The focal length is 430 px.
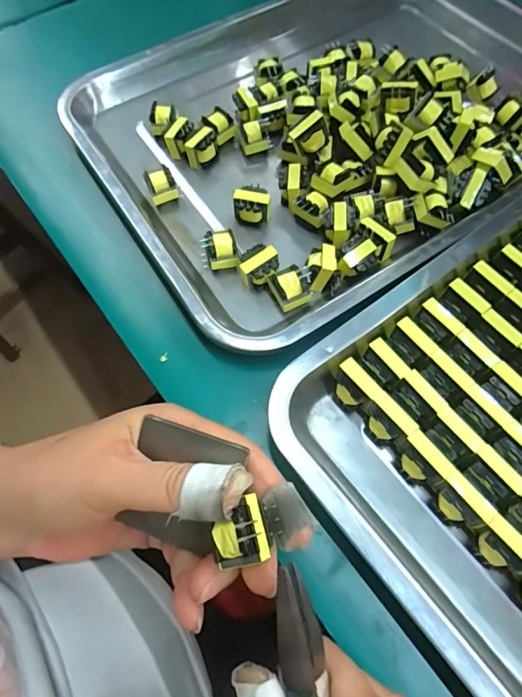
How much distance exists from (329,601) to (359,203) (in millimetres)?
230

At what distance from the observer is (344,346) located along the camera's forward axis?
235 mm

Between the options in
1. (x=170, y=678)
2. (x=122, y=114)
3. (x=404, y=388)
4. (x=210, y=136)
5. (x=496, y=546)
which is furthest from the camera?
(x=122, y=114)

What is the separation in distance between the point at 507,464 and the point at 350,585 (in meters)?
0.093

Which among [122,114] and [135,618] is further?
[122,114]

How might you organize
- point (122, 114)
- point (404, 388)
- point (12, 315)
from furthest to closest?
1. point (12, 315)
2. point (122, 114)
3. point (404, 388)

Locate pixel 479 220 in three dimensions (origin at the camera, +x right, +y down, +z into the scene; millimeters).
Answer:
(136, -79, 269)

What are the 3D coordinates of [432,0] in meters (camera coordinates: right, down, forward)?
(0.169, -0.342, 0.426)

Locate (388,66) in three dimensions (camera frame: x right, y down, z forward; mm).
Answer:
(94, -208, 320)

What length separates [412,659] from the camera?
0.189 metres

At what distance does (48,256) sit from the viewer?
1.103 m

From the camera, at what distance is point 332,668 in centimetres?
15.0

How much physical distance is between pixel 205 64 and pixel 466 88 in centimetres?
21.5

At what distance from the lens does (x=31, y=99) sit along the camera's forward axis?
15.47 inches

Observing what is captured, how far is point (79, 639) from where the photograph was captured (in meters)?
0.265

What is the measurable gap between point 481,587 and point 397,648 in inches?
1.87

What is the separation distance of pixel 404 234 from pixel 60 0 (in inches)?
17.17

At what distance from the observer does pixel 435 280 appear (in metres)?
0.250

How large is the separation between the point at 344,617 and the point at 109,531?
112 millimetres

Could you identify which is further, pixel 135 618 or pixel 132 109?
pixel 132 109

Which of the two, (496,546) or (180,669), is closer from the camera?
(496,546)

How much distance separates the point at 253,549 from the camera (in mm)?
157

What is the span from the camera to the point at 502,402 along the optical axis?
217mm
